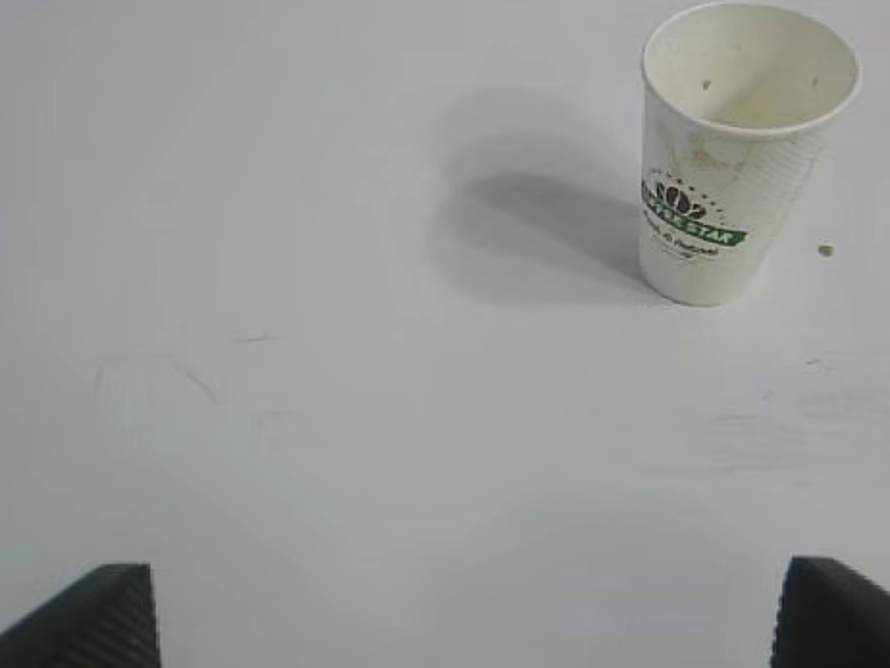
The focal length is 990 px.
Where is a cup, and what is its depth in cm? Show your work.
Position in the image: (748, 83)
Endpoints: (640, 265), (784, 11)
Span in the image = sqrt((784 - 640)^2 + (265 - 11)^2) = 292 px
Real span: about 13.0 cm
Depth = focal length * real span / span in the image = 990 * 13.0 / 292 = 44.1 cm
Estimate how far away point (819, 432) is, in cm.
44.2
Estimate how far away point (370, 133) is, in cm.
56.2
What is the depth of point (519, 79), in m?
0.587
